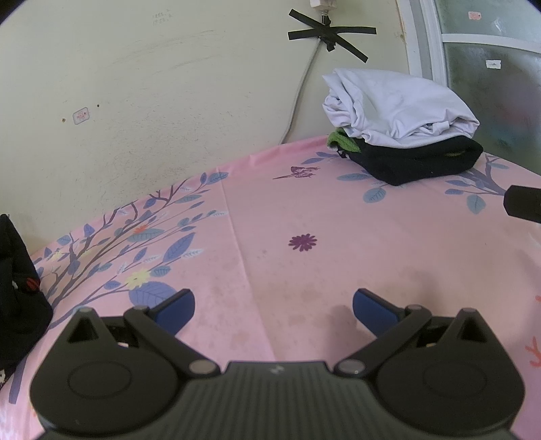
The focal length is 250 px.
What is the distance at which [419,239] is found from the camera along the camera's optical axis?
197mm

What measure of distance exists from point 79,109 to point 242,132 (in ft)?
1.054

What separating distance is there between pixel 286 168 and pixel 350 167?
114mm

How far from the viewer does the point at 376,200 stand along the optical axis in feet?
0.872

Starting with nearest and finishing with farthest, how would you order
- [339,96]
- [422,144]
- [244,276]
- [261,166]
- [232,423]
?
[232,423], [244,276], [422,144], [339,96], [261,166]

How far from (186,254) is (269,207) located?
0.375 ft

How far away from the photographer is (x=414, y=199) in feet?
0.827

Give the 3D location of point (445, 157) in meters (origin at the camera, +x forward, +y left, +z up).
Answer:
(0.278, -0.232, 0.102)

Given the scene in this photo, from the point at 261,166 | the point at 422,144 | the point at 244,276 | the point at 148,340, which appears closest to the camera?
the point at 148,340

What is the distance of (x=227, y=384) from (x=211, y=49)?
0.479 m

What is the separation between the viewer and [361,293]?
0.121 metres

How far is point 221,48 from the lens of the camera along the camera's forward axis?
0.357 meters

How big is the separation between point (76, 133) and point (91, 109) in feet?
0.176

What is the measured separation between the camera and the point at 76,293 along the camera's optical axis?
0.751 ft

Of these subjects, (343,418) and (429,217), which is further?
(429,217)

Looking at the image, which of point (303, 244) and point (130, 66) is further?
point (130, 66)

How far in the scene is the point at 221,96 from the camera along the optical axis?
403mm

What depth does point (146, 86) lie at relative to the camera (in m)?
0.344

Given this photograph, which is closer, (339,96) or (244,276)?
(244,276)

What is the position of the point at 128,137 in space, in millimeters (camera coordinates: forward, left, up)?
(374, 263, 170)

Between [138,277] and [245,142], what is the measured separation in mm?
325

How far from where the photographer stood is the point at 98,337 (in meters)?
0.062

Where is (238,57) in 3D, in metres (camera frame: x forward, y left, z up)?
(0.375, 0.068, 0.318)
